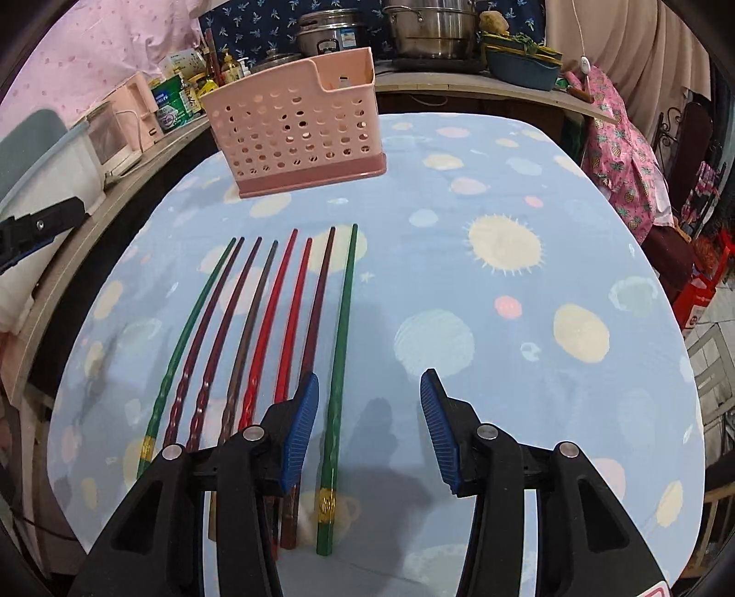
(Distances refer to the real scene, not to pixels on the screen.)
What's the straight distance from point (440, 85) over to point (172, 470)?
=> 28.9 in
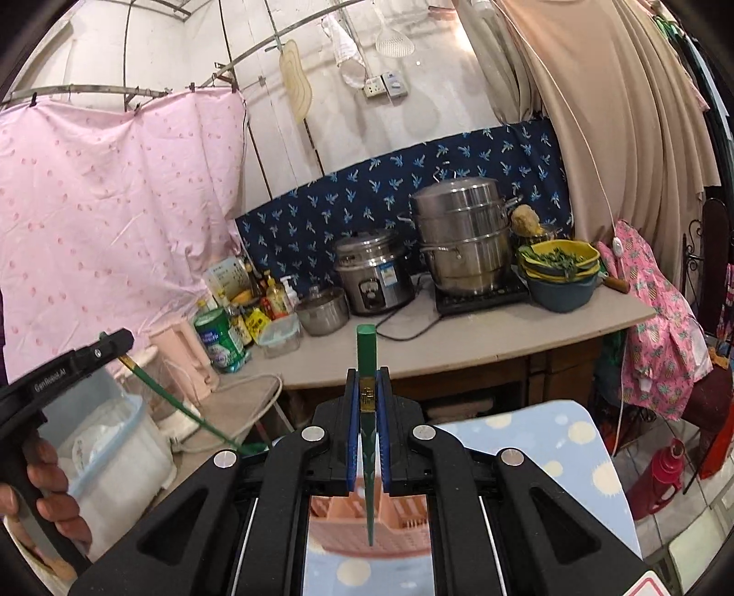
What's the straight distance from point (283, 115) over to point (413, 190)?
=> 28.4 in
